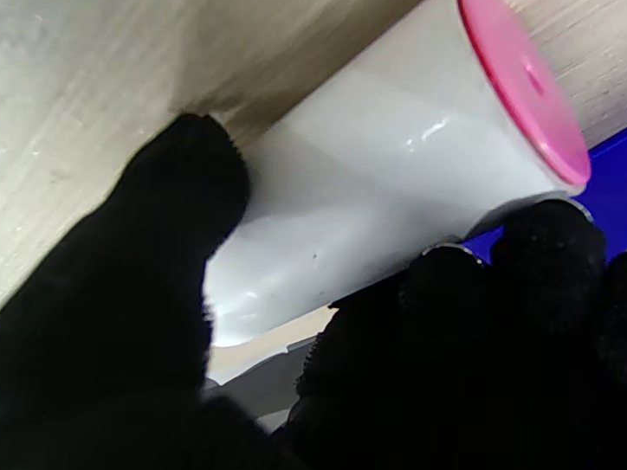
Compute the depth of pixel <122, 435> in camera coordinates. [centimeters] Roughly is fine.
Pixel <122, 435> sits about 5 centimeters away.
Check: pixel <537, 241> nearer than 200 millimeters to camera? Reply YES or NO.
YES.
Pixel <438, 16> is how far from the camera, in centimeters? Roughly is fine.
Somewhere near 7 centimeters.
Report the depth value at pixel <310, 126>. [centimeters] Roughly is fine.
Depth: 9 centimeters.
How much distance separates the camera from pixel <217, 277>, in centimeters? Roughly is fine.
Approximately 11 centimeters.
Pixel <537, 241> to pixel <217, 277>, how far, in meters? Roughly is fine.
Looks like 0.07 meters.
